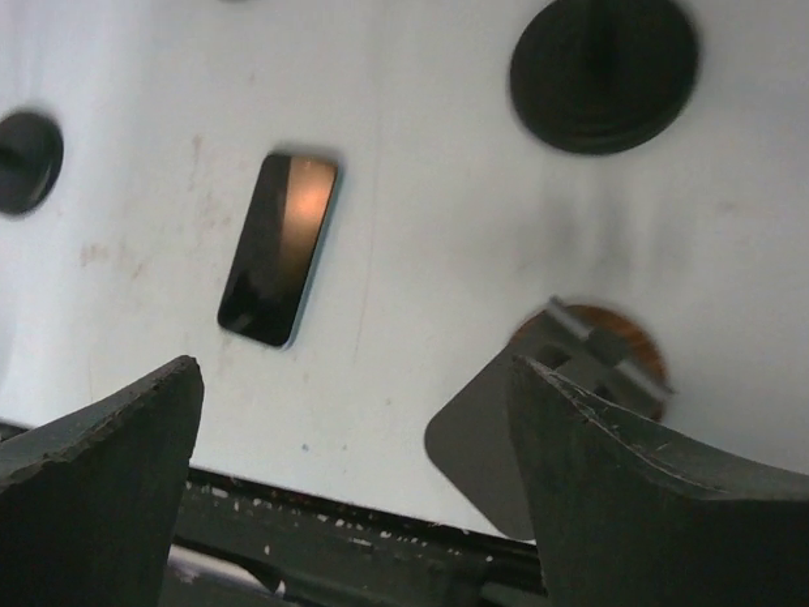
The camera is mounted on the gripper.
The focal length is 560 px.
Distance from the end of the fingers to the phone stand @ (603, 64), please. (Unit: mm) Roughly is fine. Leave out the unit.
296
